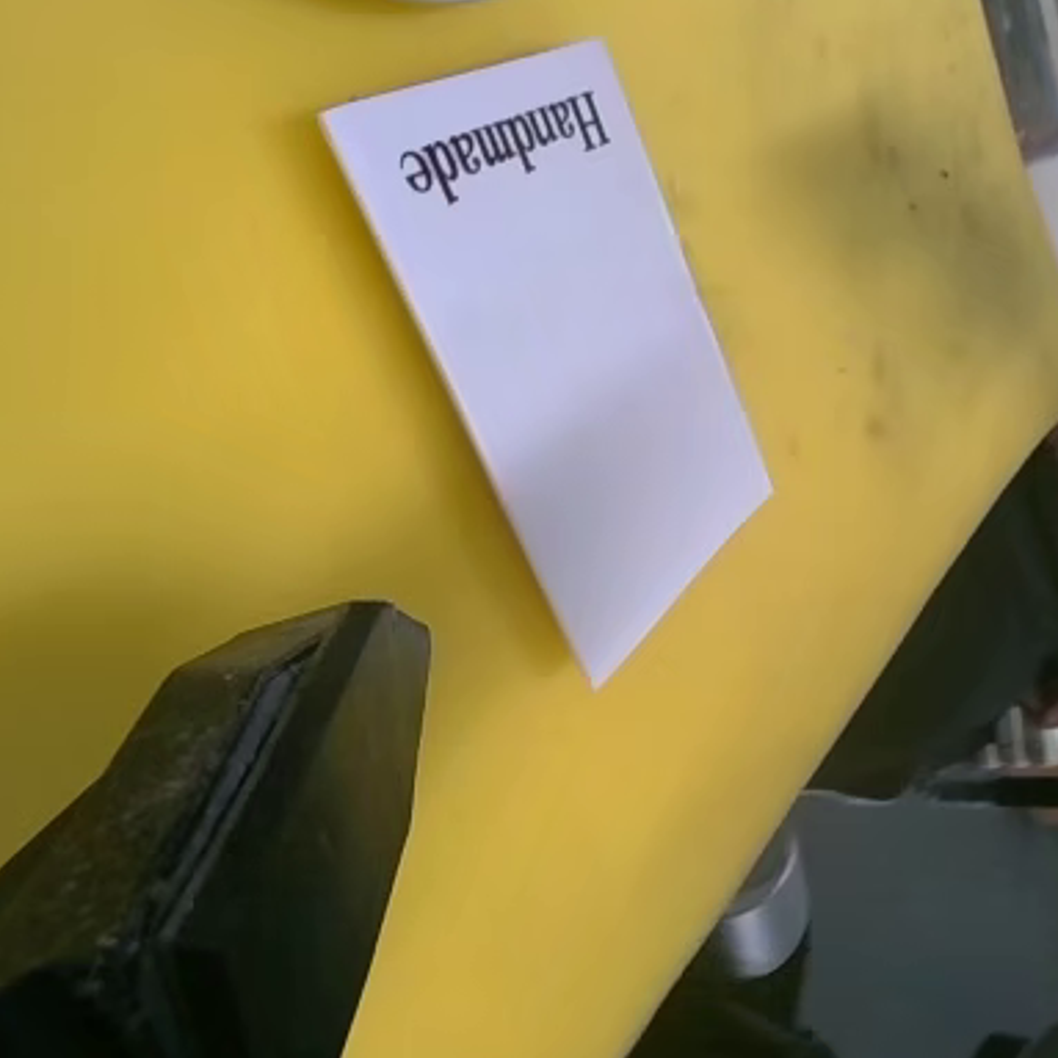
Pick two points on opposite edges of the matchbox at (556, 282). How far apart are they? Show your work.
True size ≈ 8.6 cm
Opposite edges: (458, 75), (695, 575)
Size in pixels = √((695 - 458)² + (575 - 75)²) = 553 px
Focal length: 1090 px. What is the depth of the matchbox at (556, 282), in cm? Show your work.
Depth = focal length × true size / size in pixels = 1090 × 8.6 / 553 = 17.0 cm
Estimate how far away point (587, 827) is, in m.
0.170
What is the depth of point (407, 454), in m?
0.145
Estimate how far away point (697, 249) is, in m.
0.212
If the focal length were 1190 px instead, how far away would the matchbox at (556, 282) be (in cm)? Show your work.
Depth = focal length × true size / size in pixels = 1190 × 8.6 / 553 = 18.5 cm
